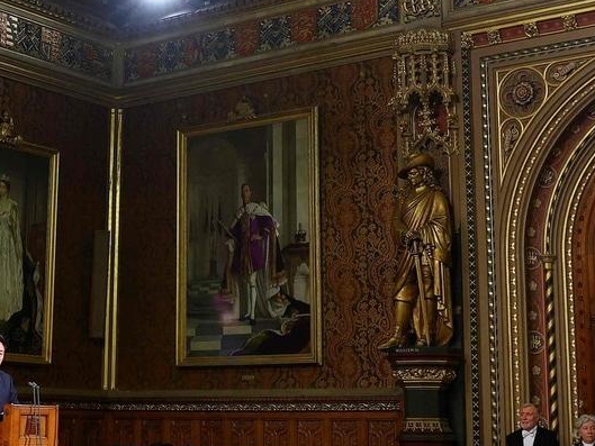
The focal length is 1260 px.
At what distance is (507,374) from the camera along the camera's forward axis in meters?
12.3

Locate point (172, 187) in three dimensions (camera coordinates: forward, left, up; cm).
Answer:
(1496, 150, 43)

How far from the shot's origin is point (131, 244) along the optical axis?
50.0 feet

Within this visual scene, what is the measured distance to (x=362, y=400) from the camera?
13.1 meters

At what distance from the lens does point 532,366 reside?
12.3 metres

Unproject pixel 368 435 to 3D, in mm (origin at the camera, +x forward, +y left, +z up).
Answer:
(13132, -719, -2180)

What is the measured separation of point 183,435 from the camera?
47.2ft

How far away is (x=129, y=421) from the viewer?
14853 mm

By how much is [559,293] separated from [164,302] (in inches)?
187

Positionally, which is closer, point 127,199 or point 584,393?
point 584,393

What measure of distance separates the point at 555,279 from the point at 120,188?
18.5 ft

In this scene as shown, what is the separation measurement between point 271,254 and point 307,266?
1.67 feet

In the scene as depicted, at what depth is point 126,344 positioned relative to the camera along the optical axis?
15.0m

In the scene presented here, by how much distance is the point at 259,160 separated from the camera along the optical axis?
14.3 metres

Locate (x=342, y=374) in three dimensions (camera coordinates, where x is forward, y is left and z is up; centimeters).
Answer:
(1336, -46, -159)

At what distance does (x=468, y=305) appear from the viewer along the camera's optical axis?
12.6 meters

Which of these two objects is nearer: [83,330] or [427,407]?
[427,407]

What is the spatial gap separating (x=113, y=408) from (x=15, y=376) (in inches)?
63.1

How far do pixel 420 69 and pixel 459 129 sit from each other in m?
0.75

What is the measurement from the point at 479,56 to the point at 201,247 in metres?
3.95

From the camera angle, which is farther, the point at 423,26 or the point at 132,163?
the point at 132,163
